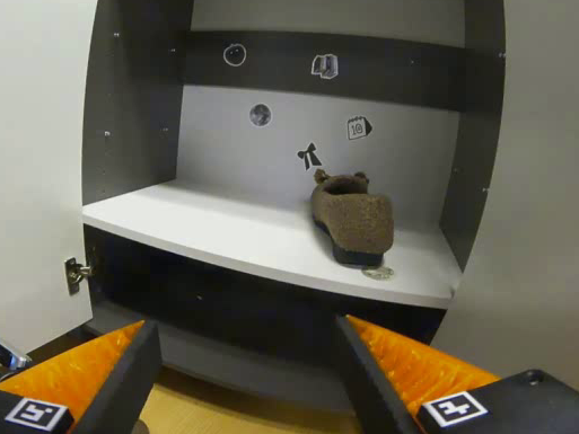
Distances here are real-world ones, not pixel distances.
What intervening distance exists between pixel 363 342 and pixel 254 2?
25.52 inches

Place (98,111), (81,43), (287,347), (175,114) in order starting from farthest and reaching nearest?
(175,114) → (287,347) → (98,111) → (81,43)

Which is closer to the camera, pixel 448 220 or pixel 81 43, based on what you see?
pixel 81 43

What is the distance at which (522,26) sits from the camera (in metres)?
0.209

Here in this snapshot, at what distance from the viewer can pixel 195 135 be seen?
0.650m

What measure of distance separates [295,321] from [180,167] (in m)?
0.395

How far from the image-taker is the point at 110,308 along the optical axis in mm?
530

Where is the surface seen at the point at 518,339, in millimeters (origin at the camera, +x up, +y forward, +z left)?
(-94, 181, -146)

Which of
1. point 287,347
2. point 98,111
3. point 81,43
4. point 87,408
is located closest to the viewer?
point 87,408

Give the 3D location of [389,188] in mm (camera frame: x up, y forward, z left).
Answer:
(50, 595, -171)

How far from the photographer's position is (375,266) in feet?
1.327

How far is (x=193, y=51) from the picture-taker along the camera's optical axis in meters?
0.597

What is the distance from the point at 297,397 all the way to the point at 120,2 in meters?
0.661

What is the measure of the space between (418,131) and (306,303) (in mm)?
392

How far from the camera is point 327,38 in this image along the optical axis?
1.771 feet

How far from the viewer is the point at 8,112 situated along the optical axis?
28.0 cm

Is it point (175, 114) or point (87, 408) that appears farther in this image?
point (175, 114)

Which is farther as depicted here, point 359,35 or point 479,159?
point 359,35

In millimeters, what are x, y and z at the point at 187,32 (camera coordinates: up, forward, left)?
(395, 578, 187)

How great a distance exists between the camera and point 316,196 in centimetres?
48.6

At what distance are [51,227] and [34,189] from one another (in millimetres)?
63

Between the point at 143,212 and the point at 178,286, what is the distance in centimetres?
22.9

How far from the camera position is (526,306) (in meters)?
0.189
